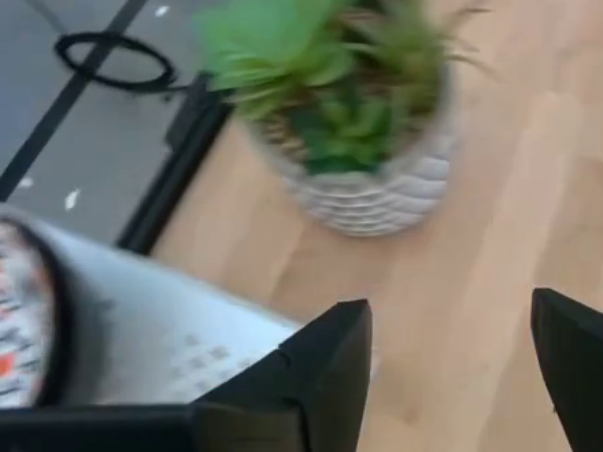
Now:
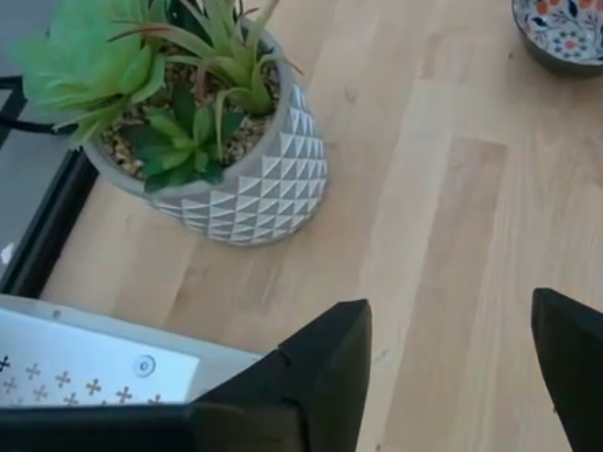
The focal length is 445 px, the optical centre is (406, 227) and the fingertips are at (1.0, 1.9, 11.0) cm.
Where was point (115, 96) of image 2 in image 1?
[286, 76]
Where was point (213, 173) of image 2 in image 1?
[374, 165]
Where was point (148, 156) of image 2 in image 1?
[311, 140]
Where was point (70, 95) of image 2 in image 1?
[252, 70]
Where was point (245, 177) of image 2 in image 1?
[399, 173]
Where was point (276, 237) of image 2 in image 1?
[388, 232]
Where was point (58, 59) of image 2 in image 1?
[239, 34]
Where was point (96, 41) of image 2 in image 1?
[288, 21]
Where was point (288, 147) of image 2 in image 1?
[439, 147]
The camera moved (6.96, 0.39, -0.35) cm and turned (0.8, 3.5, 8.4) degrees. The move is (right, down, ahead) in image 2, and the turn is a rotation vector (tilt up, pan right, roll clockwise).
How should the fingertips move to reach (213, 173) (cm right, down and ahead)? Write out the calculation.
In image 1: (374, 165)
Lens distortion: small
Corrected for the turn = (374, 165) rotated by (-0.8, -3.5, -8.4) degrees = (338, 178)
Disparity in x = 338 − 213 = 125 px
Pixels from centre = 338 − 406 = -68 px
Depth = (focal length × move right − pixels from centre × move ahead) / disparity = (445 × 6.96 − (-68) × (-0.35)) / 125 = (3097.2 − 23.8) / 125 = 3073.4 / 125 = 24.6 cm
Right of the camera = (x − centre x) × depth / focal length = (213 − 406) × 24.6 / 445 = -10.7 cm
Down from the camera = (y − centre y) × depth / focal length = (173 − 227) × 24.6 / 445 = -3.0 cm
Offset = (right, down, depth) − fingertips = (-10.7, -3.0, 24.6) − (1.0, 1.9, 11.0) = (-11.7, -4.9, 13.6) cm
Would closing now pinch that exact spot? no
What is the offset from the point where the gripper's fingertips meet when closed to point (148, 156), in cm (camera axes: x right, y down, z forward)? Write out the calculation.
In image 1: (311, 140)
Lens distortion: small
Corrected for the turn = (311, 140) rotated by (-0.8, -3.5, -8.4) degrees = (271, 162)
Disparity in x = 271 − 148 = 123 px
Pixels from centre = 271 − 406 = -135 px
Depth = (focal length × move right − pixels from centre × move ahead) / disparity = (445 × 6.96 − (-135) × (-0.35)) / 123 = (3097.2 − 47.25) / 123 = 3049.95 / 123 = 24.8 cm
Right of the camera = (x − centre x) × depth / focal length = (148 − 406) × 24.8 / 445 = -14.4 cm
Down from the camera = (y − centre y) × depth / focal length = (156 − 227) × 24.8 / 445 = -4.0 cm
Offset = (right, down, depth) − fingertips = (-14.4, -4.0, 24.8) − (1.0, 1.9, 11.0) = (-15.4, -5.9, 13.8) cm
Would closing now pinch that exact spot? no
